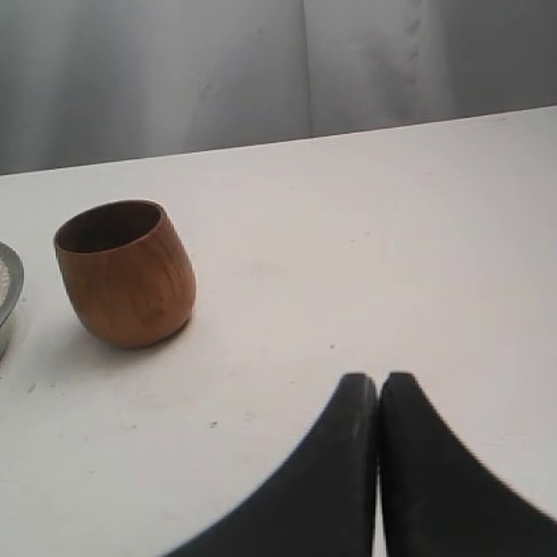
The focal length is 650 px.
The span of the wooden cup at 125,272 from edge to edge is seven centimetres.
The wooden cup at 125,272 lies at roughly thirty-nine centimetres from the camera.
